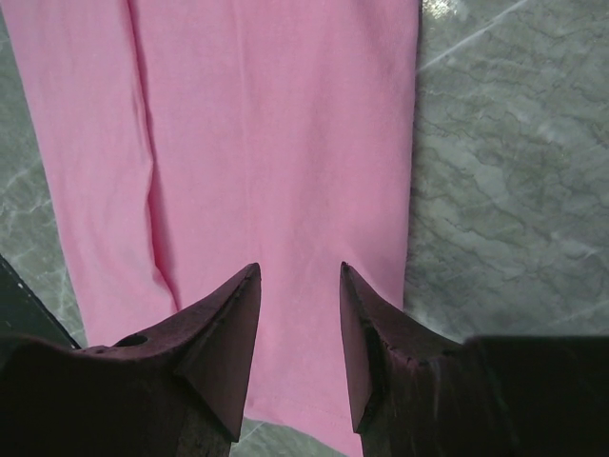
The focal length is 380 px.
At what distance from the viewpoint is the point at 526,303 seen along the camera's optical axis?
0.166m

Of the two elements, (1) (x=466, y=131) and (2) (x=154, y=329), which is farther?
(1) (x=466, y=131)

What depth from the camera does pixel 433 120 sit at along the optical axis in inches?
6.24

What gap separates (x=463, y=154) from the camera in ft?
0.518

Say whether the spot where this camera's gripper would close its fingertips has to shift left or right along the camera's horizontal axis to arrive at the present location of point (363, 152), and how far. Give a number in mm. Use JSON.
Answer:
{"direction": "right", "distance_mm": 28}

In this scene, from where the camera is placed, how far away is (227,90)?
0.192 metres

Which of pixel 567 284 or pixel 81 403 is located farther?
pixel 567 284

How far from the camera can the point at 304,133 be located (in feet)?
0.590

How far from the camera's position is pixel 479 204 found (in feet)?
0.530

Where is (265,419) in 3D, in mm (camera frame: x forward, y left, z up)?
(239, 30, -124)

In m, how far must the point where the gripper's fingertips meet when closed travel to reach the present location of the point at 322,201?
0.048

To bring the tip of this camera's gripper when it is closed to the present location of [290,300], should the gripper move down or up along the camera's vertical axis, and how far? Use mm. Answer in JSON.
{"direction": "down", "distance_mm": 24}

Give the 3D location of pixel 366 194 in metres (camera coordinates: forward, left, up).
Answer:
(0.173, -0.025, 0.015)

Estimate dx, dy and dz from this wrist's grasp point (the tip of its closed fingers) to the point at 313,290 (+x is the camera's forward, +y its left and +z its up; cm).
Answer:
(5.8, -0.6, -1.7)

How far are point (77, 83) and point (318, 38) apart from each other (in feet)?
0.548

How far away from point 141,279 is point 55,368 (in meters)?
0.254

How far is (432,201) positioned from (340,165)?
1.78 inches

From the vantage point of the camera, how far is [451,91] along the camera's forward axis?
0.499 feet

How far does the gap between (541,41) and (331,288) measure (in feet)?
0.464

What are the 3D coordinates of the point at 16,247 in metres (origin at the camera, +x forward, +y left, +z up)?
(0.338, 0.270, -0.019)

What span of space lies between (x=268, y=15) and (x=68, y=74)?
15.0cm

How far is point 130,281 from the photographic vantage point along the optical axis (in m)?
0.278

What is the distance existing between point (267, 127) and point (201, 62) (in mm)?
51

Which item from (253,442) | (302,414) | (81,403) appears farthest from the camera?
(253,442)

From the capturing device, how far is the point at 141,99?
21.6 cm

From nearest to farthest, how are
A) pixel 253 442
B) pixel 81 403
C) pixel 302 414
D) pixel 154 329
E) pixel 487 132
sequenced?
pixel 81 403 < pixel 154 329 < pixel 487 132 < pixel 302 414 < pixel 253 442

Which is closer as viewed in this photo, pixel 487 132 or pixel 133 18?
pixel 487 132
